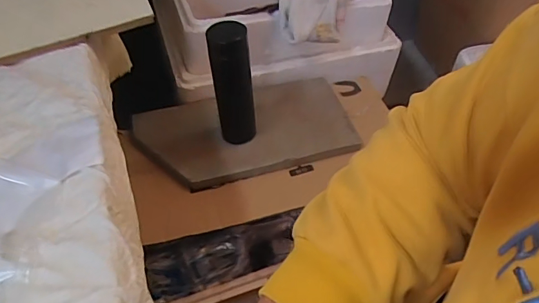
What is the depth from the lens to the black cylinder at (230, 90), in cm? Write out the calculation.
Edges: (225, 20), (242, 144)
True span across the view ≈ 20.5 cm
Span in the image = √((242 - 225)² + (144 - 20)²) = 125 px
Focal length ≈ 440 px
Distance from the camera = focal length · true span / span in the image = 440 · 20.5 / 125 = 72.2 cm
